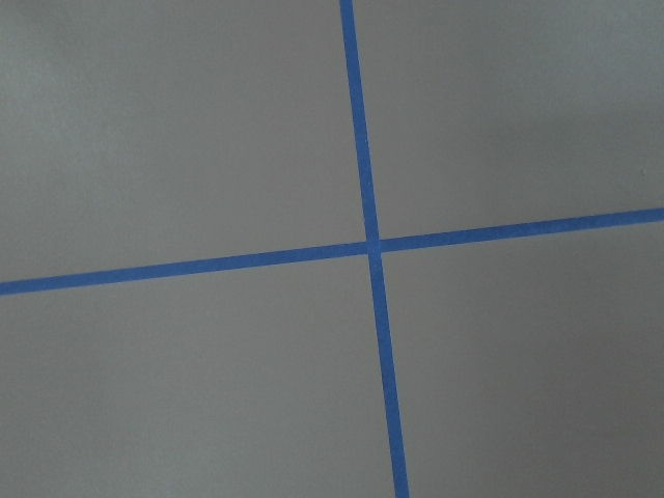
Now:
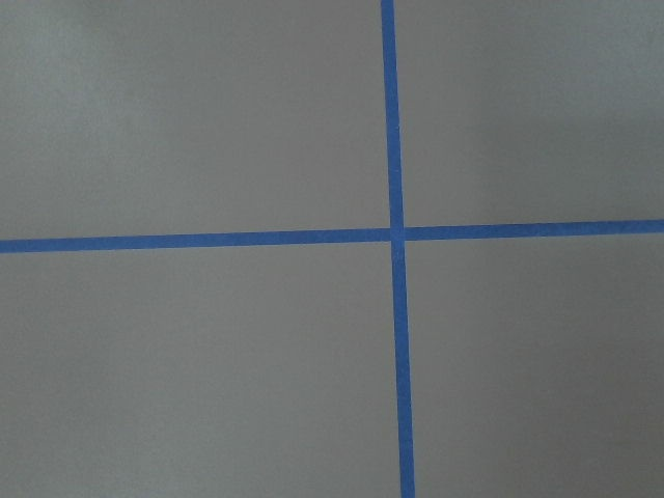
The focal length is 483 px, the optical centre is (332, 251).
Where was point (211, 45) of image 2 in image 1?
[177, 74]
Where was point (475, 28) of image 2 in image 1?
[435, 36]
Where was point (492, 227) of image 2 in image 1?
[465, 233]
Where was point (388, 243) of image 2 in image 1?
[365, 256]
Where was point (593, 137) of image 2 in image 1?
[559, 136]
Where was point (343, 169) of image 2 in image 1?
[316, 187]
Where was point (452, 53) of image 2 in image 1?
[415, 63]
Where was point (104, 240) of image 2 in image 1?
[89, 274]
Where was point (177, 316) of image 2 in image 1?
[166, 343]
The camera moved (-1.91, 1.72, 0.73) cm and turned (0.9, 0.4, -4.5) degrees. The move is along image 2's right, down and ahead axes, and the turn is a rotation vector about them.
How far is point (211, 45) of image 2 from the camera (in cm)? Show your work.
Match in image 1: (177, 74)
Lens distortion: small
With the camera's turn undone = (177, 74) rotated by (-0.9, -0.4, 4.5) degrees = (188, 71)
Parallax in y = 71 − 45 = 26 px
Pixels from centre = 71 − 251 = -180 px
Depth = (focal length × move down − pixels from centre × move ahead) / parallax = (483 × 1.72 − (-180) × 0.73) / 26 = (830.76 − (-131.4)) / 26 = 962.16 / 26 = 37.0 cm
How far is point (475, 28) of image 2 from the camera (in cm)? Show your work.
Match in image 1: (435, 36)
Lens distortion: small
With the camera's turn undone = (435, 36) rotated by (-0.9, -0.4, 4.5) degrees = (447, 54)
Parallax in x = 447 − 475 = -28 px
Pixels from centre = 447 − 332 = 115 px
Depth = (focal length × move right − pixels from centre × move ahead) / parallax = (483 × (-1.91) − 115 × 0.73) / (-28) = (-922.53 − 83.95) / (-28) = -1006.48 / (-28) = 35.9 cm
